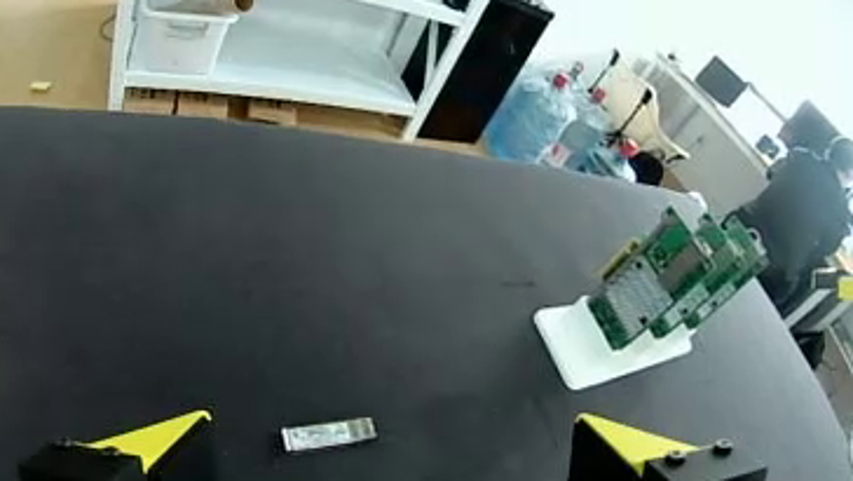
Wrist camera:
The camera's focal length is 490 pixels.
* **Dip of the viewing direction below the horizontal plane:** 39 deg
